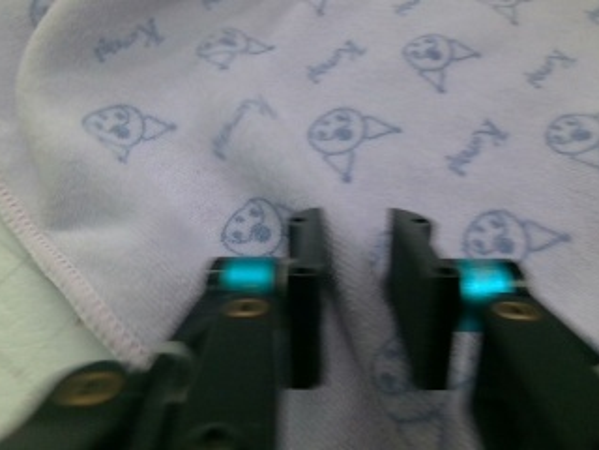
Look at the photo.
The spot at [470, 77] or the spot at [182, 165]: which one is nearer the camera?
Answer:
Pretty sure it's the spot at [182, 165].
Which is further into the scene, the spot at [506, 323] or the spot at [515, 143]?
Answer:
The spot at [515, 143] is the farther one.
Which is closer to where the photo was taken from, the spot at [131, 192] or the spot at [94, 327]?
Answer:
The spot at [94, 327] is the nearer one.
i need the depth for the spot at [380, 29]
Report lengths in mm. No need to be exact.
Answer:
Depth: 162 mm.
